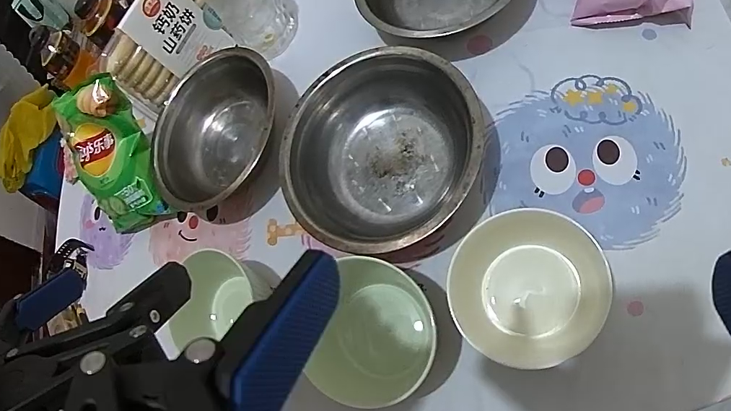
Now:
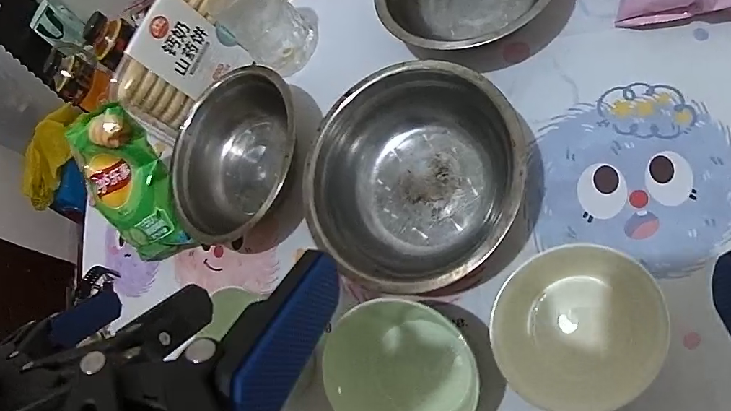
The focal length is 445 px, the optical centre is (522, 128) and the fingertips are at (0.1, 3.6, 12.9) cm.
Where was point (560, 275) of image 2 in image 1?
[513, 244]
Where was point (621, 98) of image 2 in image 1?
[573, 88]
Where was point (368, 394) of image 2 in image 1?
[330, 355]
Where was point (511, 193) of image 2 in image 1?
[469, 169]
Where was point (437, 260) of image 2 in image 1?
[399, 227]
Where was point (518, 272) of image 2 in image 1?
[474, 240]
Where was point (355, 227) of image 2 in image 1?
[326, 196]
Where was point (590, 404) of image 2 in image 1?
[539, 360]
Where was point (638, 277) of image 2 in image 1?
[587, 248]
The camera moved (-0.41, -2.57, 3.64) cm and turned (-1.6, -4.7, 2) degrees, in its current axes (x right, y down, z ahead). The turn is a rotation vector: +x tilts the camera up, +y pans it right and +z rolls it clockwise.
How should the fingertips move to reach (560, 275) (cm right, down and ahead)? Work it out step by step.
Same point in image 1: (513, 244)
Lens distortion: too large to triangulate
Estimated depth ≈ 31.0 cm
Right of the camera ≈ 2.7 cm
Down from the camera ≈ 10.7 cm
From the fingertips = (right, down, depth) - fingertips = (2.7, 10.7, 31.0) - (0.1, 3.6, 12.9) = (2.6, 7.1, 18.1) cm
Between the fingers? no
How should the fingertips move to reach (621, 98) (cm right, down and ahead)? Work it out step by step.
Same point in image 1: (573, 88)
Lens distortion: small
Corrected for the turn = (573, 88) rotated by (1.6, 4.7, -2) degrees = (609, 72)
Disparity in y = 72 - 98 = -26 px
Pixels from centre = 72 - 128 = -56 px
Depth = (focal length * move down - pixels from centre * move ahead) / disparity = (445 * (-2.57) - (-56) * 3.64) / (-26) = (-1143.65 - (-203.84)) / (-26) = -939.81 / (-26) = 36.1 cm
Right of the camera ≈ 8.2 cm
Down from the camera ≈ -2.4 cm
From the fingertips = (right, down, depth) - fingertips = (8.2, -2.4, 36.1) - (0.1, 3.6, 12.9) = (8.1, -6.0, 23.2) cm
Between the fingers? no
